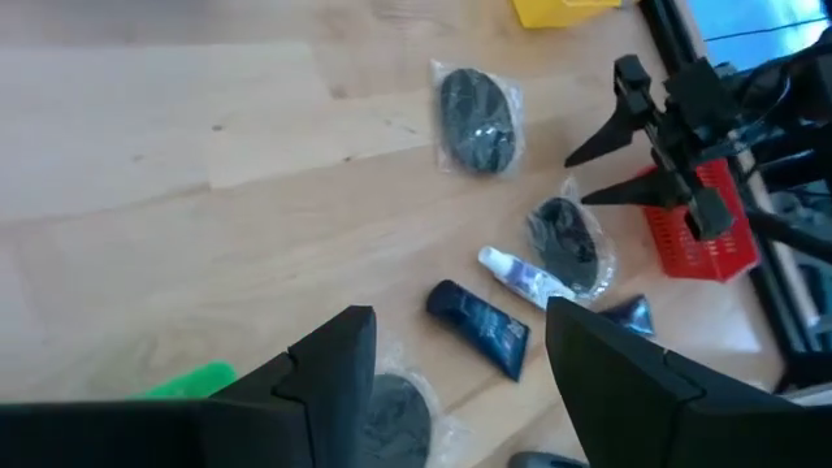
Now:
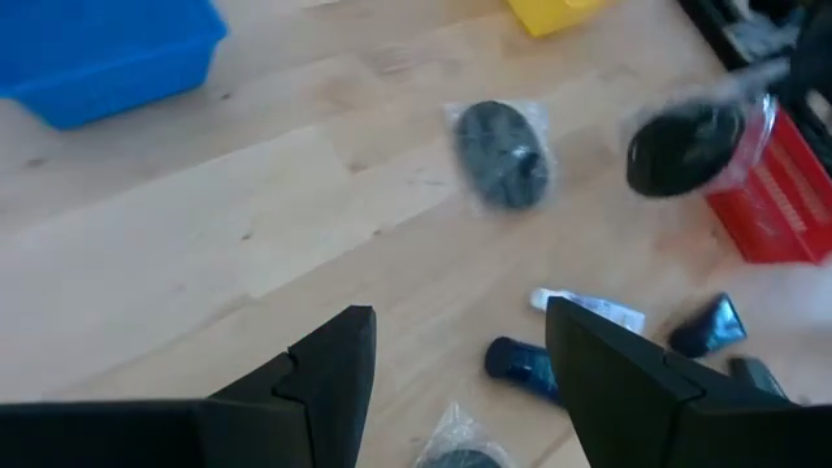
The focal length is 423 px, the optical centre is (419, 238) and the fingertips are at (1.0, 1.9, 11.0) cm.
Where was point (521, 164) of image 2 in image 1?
[493, 135]
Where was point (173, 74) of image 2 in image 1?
out of view
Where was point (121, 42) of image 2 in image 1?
out of view
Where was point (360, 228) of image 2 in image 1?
[331, 151]
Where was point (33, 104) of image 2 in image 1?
out of view
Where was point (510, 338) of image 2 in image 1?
[454, 282]
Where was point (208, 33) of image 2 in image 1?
out of view
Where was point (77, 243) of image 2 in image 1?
[36, 84]
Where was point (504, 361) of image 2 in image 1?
[444, 301]
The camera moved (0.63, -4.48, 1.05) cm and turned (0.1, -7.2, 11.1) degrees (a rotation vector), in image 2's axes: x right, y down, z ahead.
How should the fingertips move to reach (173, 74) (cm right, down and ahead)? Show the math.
In image 1: out of view, so can't triangulate
Estimated depth ≈ 24.8 cm
Right of the camera ≈ -14.6 cm
Down from the camera ≈ -9.7 cm
From the fingertips = (right, down, depth) − fingertips = (-14.6, -9.7, 24.8) − (1.0, 1.9, 11.0) = (-15.6, -11.6, 13.8) cm
Would the fingertips close on that exact spot? no
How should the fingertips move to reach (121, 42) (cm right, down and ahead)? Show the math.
In image 1: out of view, so can't triangulate
Estimated depth ≈ 21.4 cm
Right of the camera ≈ -15.3 cm
Down from the camera ≈ -10.1 cm
From the fingertips = (right, down, depth) − fingertips = (-15.3, -10.1, 21.4) − (1.0, 1.9, 11.0) = (-16.3, -12.0, 10.4) cm
Would the fingertips close on that exact spot? no
